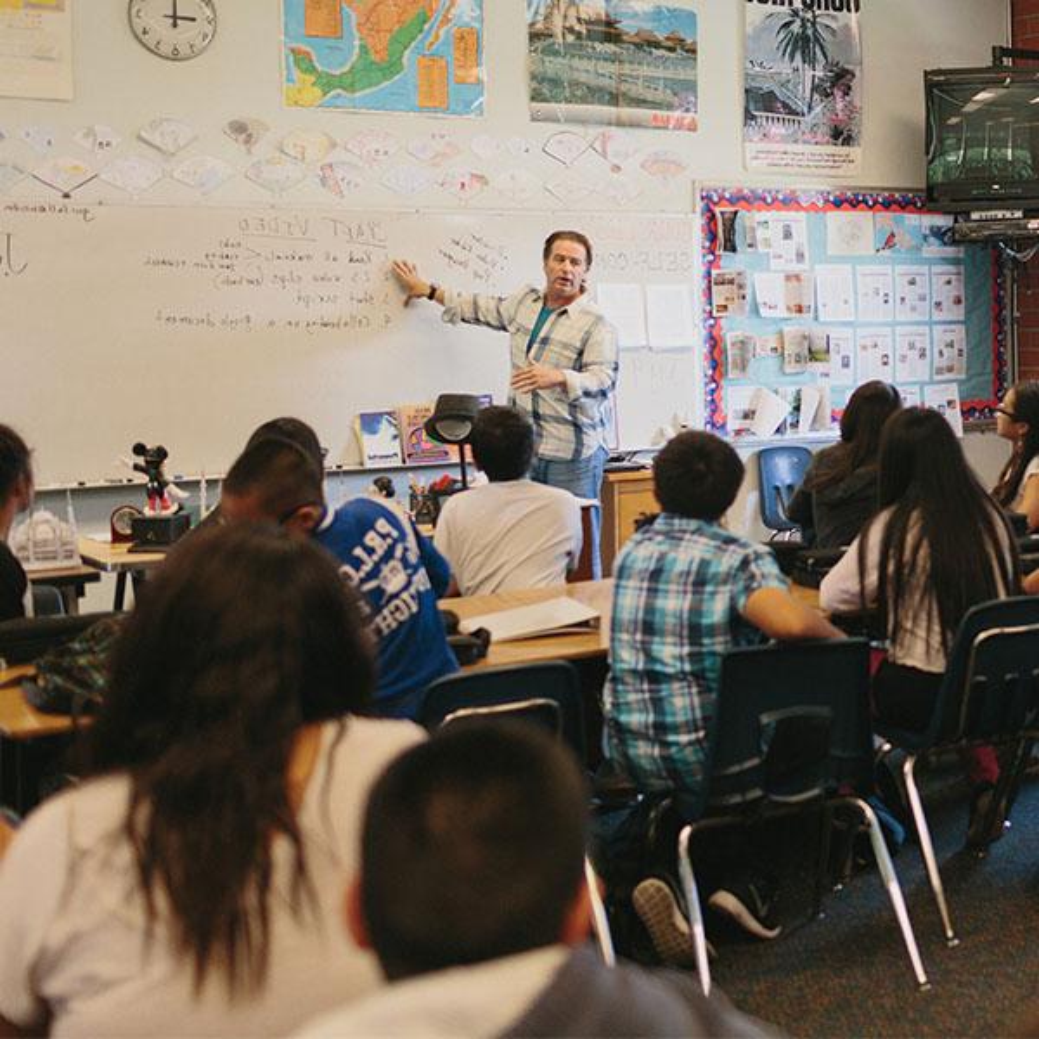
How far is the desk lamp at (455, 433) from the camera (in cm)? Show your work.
Edges: (475, 396), (461, 485)
Physical size ~ 36.3 cm
Apparent size = sqrt((475 - 461)**2 + (485 - 396)**2) = 90 px
Focal length ~ 1460 px
Distance = focal length * physical size / apparent size = 1460 * 36.3 / 90 = 588.9 cm
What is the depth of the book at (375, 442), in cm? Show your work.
Edges: (378, 411), (378, 468)
Physical size ~ 24.6 cm
Apparent size = 468 - 411 = 57 px
Distance = focal length * physical size / apparent size = 1460 * 24.6 / 57 = 630.1 cm
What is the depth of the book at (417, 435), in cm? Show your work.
Edges: (426, 404), (426, 465)
Physical size ~ 26.3 cm
Apparent size = 465 - 404 = 61 px
Distance = focal length * physical size / apparent size = 1460 * 26.3 / 61 = 629.5 cm
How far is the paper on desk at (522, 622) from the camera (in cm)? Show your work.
Edges: (463, 631), (583, 602)
Physical size ~ 30.1 cm
Apparent size = sqrt((583 - 463)**2 + (631 - 602)**2) = 123 px
Distance = focal length * physical size / apparent size = 1460 * 30.1 / 123 = 357.3 cm
